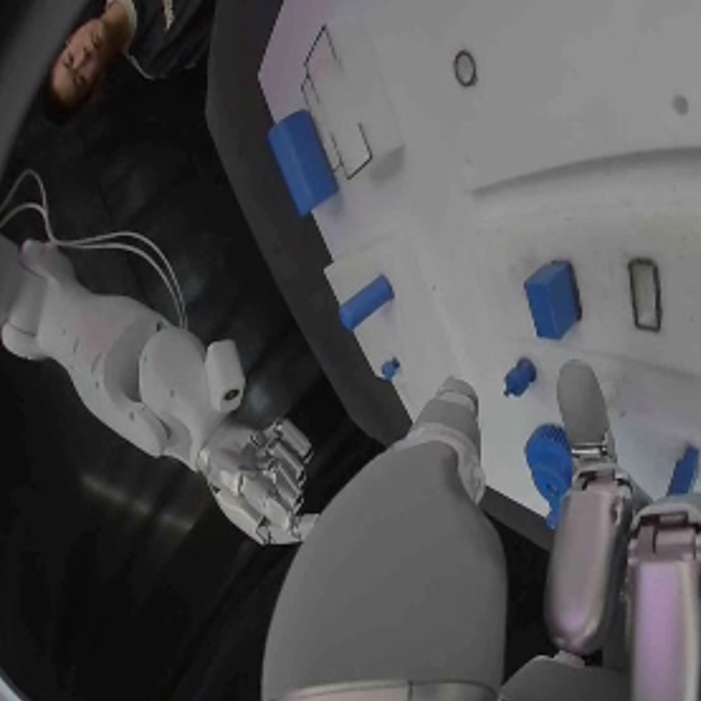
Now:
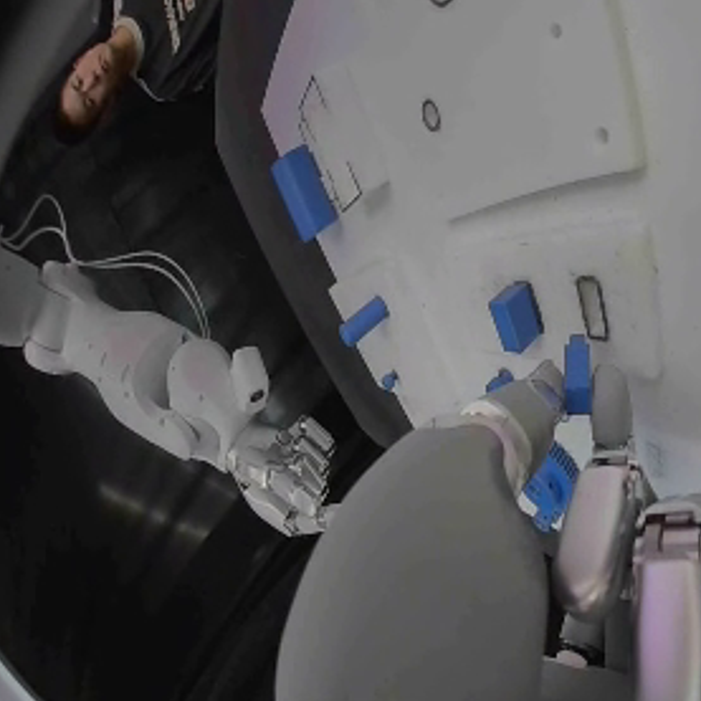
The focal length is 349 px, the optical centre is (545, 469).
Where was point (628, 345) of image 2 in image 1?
[682, 338]
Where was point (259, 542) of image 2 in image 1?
[240, 541]
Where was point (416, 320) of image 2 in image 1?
[424, 302]
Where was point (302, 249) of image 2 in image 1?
[296, 225]
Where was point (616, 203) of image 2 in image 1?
[682, 182]
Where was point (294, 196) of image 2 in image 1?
[293, 161]
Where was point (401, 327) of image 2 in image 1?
[406, 310]
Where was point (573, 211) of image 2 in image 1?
[629, 186]
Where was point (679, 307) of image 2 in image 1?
out of view
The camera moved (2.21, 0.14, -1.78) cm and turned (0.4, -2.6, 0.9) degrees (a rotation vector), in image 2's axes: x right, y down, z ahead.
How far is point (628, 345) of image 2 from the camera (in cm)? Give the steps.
Same point in image 1: (682, 338)
Lens distortion: too large to triangulate
Depth ≈ 13.8 cm
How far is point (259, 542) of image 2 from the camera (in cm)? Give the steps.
Same point in image 1: (240, 541)
Lens distortion: too large to triangulate
Depth ≈ 82.3 cm
